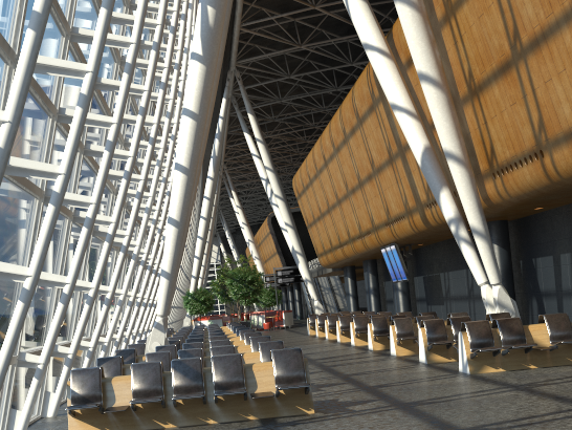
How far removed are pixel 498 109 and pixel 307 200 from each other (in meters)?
28.0

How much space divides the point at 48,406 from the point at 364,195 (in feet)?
63.9

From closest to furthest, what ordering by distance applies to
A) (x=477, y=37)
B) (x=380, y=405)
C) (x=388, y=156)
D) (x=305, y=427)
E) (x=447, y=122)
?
(x=305, y=427)
(x=380, y=405)
(x=477, y=37)
(x=447, y=122)
(x=388, y=156)

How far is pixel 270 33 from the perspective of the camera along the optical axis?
51610 millimetres

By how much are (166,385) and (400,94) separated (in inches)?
486

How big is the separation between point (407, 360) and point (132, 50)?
10.3 metres

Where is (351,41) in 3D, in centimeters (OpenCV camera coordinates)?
(404, -1078, 5920)

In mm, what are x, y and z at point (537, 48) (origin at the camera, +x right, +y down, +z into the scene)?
(4077, -2677, 15599)

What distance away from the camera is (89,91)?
977 cm

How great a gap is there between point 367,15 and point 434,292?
12820 mm

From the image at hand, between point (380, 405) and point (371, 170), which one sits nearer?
point (380, 405)

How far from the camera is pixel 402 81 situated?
22674mm

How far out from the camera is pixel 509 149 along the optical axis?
59.7 feet

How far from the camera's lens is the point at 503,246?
77.8 ft

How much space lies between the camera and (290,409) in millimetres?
12089

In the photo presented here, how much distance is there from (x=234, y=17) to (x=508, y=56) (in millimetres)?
27905

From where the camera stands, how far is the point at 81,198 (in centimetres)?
1238

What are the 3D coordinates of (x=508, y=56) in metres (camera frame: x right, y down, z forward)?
(3.90, -2.77, 16.83)

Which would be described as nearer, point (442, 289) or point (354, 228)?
point (442, 289)

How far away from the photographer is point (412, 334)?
2163 centimetres

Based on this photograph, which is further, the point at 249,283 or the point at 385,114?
the point at 249,283

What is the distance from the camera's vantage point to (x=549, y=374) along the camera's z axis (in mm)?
14366

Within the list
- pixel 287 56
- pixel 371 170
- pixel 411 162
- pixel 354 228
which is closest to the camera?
pixel 411 162
